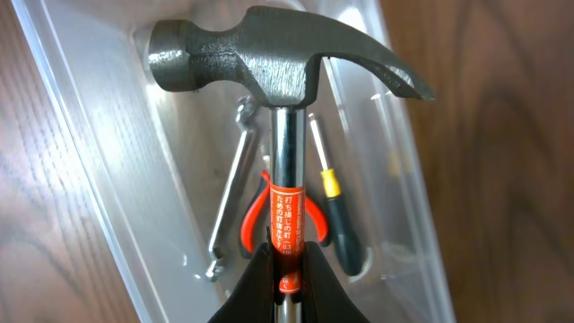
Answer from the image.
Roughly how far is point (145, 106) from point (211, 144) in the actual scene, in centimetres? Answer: 6.6
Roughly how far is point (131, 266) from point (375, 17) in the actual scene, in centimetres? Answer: 32.1
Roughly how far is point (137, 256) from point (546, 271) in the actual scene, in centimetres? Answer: 40.3
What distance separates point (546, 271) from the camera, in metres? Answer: 0.289
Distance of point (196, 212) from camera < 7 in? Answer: No
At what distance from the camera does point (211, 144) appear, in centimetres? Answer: 26.3
